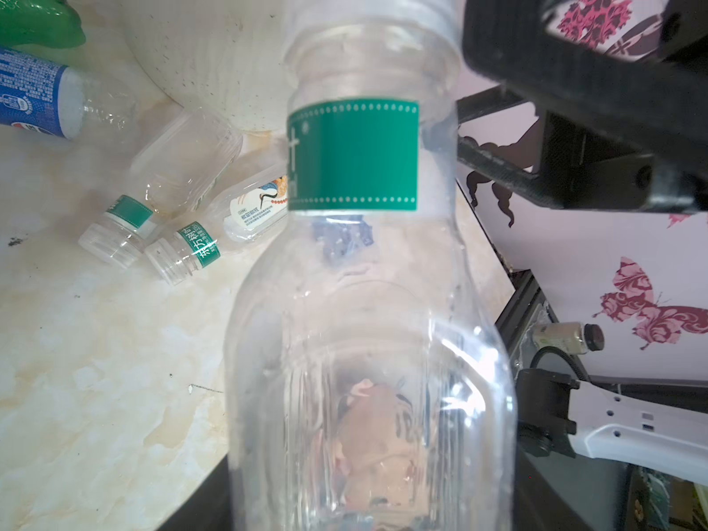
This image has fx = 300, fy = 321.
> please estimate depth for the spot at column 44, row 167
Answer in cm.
~27.5 cm
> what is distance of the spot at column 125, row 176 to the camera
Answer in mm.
~304 mm
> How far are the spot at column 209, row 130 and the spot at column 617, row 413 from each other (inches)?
~21.0 in
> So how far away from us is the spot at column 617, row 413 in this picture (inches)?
~11.7 in
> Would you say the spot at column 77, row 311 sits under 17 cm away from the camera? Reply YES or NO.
NO
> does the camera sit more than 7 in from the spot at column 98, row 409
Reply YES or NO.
YES
